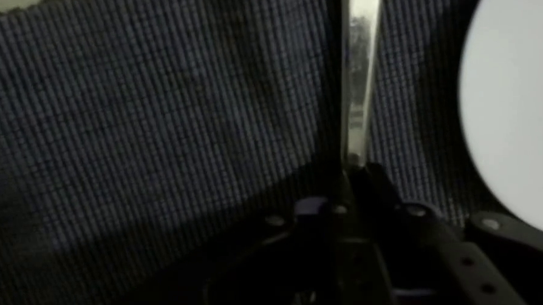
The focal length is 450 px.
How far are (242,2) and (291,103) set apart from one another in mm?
39

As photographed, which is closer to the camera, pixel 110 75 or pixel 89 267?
pixel 110 75

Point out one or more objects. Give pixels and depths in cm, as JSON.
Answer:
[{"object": "silver fork", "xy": [363, 31], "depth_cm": 14.8}]

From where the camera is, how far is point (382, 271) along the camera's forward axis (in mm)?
95

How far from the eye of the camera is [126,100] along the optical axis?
6.09 inches

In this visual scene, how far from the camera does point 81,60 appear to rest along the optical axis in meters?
0.149

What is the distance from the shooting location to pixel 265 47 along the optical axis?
15.1 cm

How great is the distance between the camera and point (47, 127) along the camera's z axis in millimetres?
155

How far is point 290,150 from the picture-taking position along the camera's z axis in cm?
16.5

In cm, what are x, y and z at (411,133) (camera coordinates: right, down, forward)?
(5.2, -0.7, 16.6)

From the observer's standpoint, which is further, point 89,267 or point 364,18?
point 89,267

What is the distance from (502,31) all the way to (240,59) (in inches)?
3.55

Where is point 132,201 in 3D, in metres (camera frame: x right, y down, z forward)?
(-0.052, 0.018, 0.167)

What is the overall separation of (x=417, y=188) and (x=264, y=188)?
0.059 m

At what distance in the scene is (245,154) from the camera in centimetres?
16.4

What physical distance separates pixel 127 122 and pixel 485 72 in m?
0.126

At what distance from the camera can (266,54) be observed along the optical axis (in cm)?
15.2
